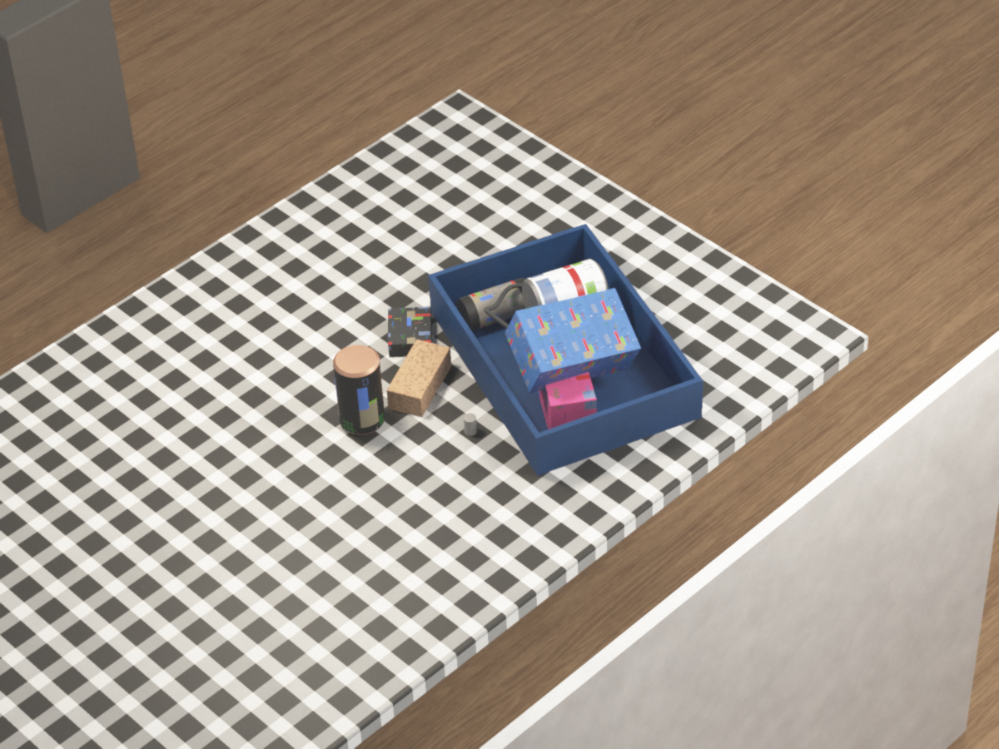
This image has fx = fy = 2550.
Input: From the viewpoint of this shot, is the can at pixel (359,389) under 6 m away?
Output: yep
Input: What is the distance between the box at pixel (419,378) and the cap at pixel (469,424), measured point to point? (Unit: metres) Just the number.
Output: 0.11
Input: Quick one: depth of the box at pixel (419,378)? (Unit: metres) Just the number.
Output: 3.68
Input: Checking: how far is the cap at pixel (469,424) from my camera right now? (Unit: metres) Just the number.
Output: 3.63
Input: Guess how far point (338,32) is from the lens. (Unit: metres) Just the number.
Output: 5.57
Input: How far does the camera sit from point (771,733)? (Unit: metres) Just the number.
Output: 3.58
